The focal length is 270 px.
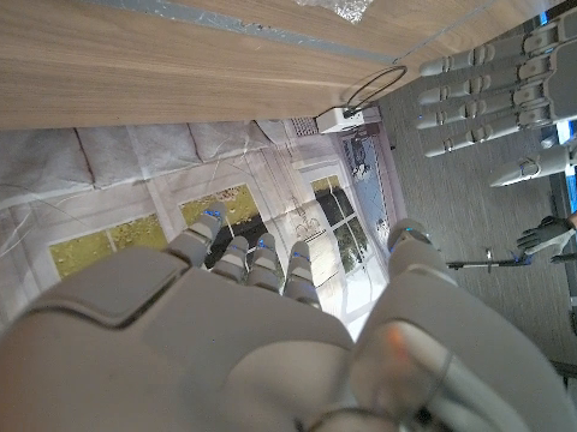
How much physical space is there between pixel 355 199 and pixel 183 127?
1.794ft

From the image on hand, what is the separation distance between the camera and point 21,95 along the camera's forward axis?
0.964 feet

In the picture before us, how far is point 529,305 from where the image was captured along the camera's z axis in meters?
1.596

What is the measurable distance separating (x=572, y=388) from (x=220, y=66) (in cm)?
220.4

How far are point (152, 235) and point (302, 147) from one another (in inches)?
17.32

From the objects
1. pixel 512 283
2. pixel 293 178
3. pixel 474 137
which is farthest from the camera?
pixel 512 283

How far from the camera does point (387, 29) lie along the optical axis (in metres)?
0.421

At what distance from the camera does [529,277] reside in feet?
5.177

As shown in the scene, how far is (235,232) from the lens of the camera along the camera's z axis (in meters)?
0.519

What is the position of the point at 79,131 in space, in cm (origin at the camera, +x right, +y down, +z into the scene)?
(-33.2, -12.4, 41.5)

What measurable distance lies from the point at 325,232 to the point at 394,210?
0.456m

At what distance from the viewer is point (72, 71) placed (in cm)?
28.6

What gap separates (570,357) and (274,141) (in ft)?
6.495

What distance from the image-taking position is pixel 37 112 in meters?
0.334

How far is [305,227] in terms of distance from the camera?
0.627 m

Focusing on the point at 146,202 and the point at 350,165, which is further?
the point at 350,165

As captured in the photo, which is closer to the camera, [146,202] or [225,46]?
[225,46]

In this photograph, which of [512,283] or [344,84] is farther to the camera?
[512,283]

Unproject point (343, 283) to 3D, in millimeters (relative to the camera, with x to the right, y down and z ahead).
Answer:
(139, 162, 685)

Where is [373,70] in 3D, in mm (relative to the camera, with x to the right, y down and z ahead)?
(173, -277, 568)

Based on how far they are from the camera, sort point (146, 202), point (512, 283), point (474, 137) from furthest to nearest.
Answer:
point (512, 283), point (146, 202), point (474, 137)

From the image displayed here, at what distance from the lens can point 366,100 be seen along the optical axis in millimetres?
731

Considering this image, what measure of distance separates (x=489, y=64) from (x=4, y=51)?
1.561ft
